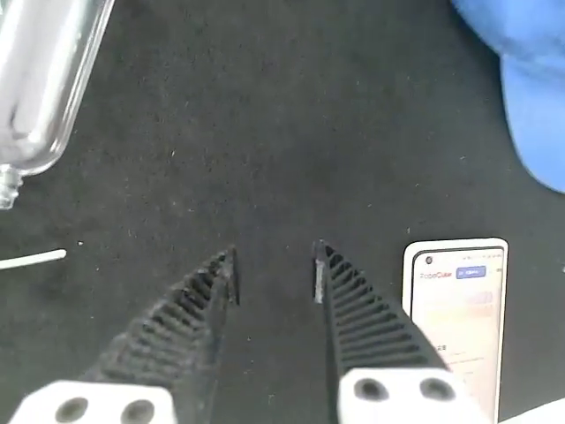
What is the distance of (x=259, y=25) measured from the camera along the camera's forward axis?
8.14 inches

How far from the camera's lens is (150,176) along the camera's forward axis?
0.649 feet

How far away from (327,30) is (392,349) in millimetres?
180

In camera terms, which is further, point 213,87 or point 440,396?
point 213,87

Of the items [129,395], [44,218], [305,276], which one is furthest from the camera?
[305,276]

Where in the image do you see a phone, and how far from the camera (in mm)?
(459, 309), 251 mm

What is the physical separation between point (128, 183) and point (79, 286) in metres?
0.055

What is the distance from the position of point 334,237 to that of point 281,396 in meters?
0.094

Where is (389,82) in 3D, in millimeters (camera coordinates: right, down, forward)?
(64, -72, 229)

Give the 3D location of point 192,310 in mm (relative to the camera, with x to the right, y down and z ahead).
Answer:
(-22, 26, 101)

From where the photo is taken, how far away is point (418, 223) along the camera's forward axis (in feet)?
0.788

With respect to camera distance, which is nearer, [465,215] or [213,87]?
[213,87]

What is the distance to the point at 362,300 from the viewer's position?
0.105m

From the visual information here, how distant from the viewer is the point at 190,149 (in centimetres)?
20.2

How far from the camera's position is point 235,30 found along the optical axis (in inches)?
8.02

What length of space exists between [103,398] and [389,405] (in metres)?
0.052

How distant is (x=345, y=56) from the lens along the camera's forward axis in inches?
8.68

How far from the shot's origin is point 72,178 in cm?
18.9
